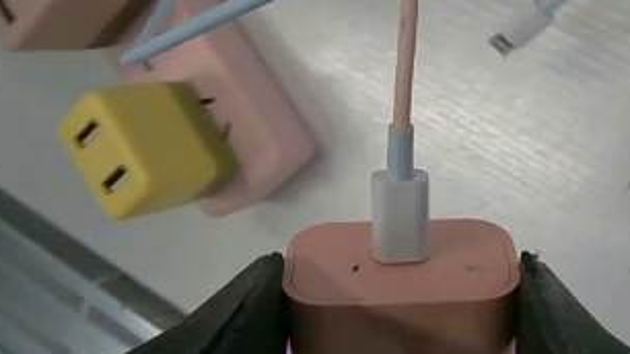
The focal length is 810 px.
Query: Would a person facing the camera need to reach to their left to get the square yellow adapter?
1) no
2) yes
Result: 1
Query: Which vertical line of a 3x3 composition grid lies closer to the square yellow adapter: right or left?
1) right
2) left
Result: 2
